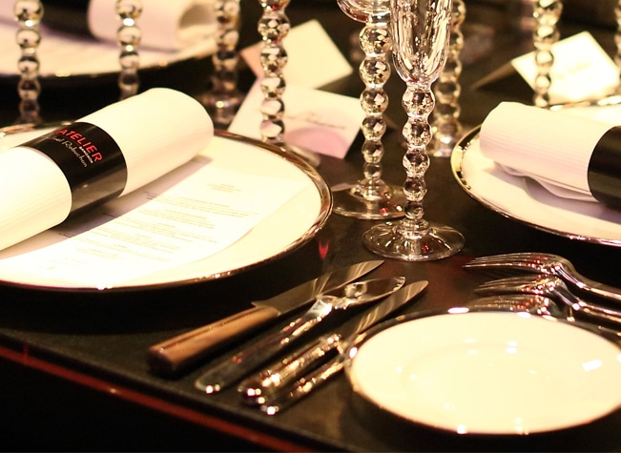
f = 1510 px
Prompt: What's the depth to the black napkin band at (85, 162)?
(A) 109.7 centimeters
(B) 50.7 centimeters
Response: A

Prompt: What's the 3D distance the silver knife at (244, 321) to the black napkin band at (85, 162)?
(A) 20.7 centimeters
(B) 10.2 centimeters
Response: A

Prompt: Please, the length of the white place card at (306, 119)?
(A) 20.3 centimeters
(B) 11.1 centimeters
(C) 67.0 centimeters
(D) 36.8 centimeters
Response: B

